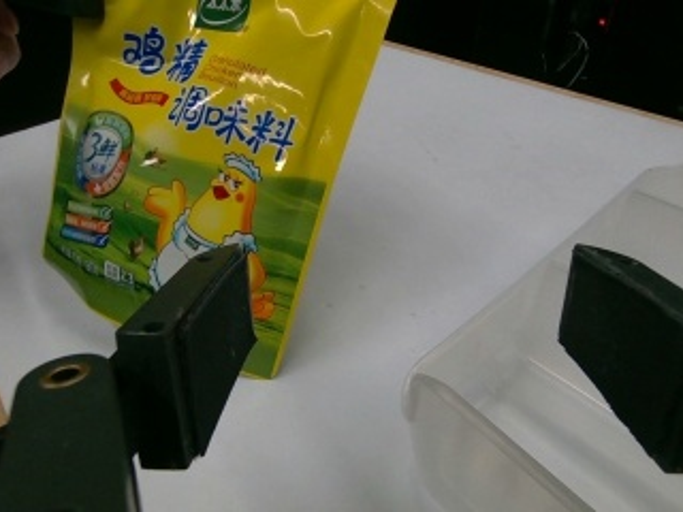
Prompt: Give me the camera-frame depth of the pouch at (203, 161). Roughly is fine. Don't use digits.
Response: twenty-one centimetres

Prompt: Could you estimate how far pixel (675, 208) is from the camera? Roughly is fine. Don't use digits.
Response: twenty-one centimetres

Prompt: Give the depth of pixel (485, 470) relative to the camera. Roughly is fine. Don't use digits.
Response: twelve centimetres

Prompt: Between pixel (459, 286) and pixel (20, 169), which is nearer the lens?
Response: pixel (459, 286)

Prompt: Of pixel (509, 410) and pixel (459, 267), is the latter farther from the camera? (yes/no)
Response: yes

